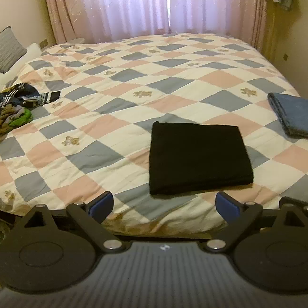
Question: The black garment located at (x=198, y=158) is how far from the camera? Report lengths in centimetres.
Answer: 49.0 centimetres.

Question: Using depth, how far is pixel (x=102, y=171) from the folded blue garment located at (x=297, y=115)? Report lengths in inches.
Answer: 29.6 inches.

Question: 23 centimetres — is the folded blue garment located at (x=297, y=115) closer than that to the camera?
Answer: Nope.

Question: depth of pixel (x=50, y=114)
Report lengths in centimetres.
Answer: 76.3 centimetres.

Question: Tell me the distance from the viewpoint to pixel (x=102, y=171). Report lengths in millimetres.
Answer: 530 millimetres.

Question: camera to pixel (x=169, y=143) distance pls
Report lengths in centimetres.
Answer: 51.8 centimetres.

